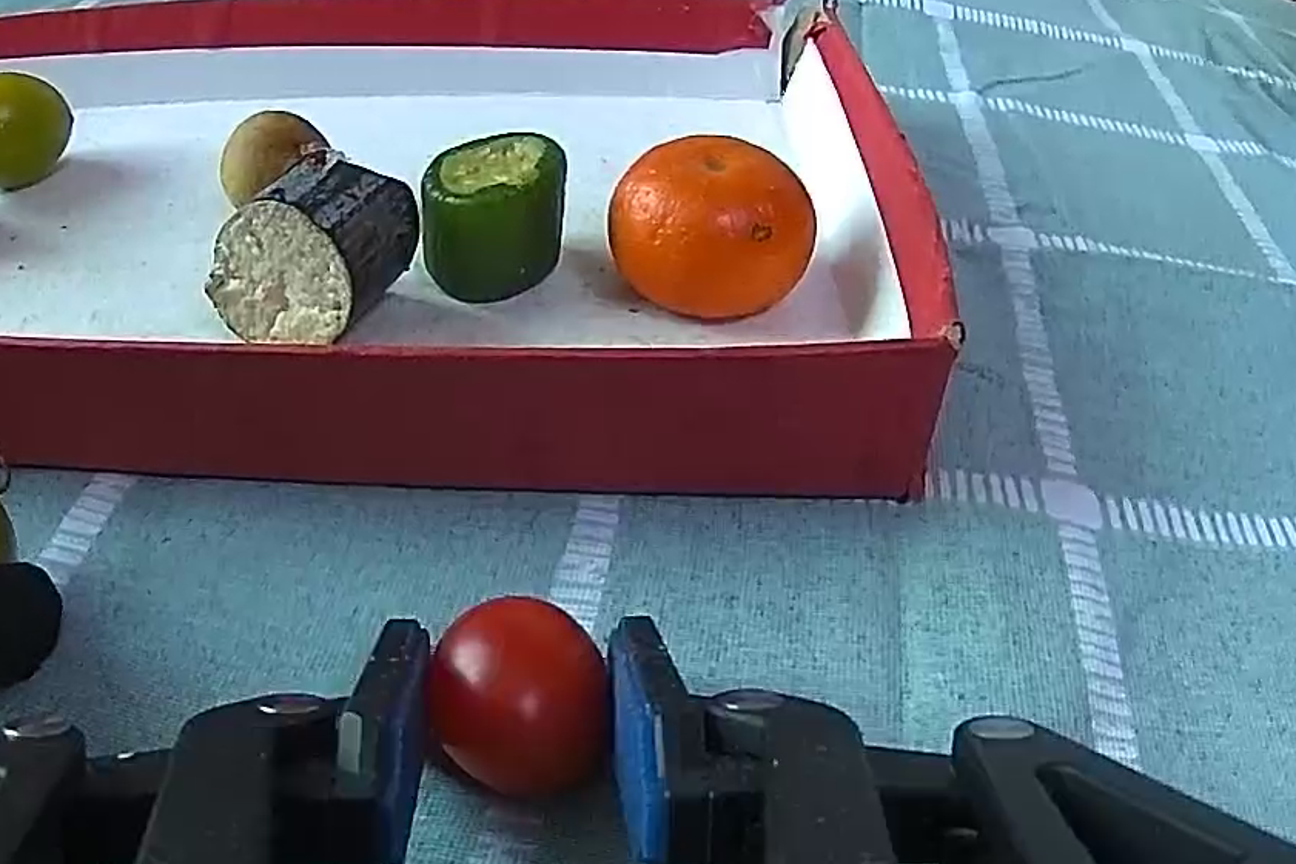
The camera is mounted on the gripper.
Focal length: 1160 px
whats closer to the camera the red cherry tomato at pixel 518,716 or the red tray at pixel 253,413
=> It's the red cherry tomato.
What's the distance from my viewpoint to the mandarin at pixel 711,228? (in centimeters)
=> It's 23.7 centimeters away.
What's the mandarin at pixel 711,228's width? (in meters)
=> It's about 0.045 meters across.
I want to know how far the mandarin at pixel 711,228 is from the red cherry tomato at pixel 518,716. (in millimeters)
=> roughly 134 millimeters
